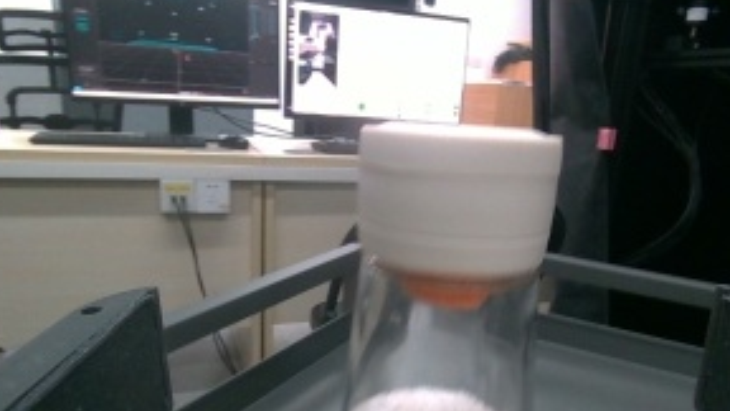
<question>Once the picture is given a quarter turn to the right, is the monitor at (173, 39) positioned lower or higher than the white lid at (457, 181)?</question>
<answer>higher</answer>
<question>If this photo were placed immediately to the left of another photo, would the monitor at (173, 39) be closer to the join than to this photo's outer edge?</question>
<answer>no</answer>
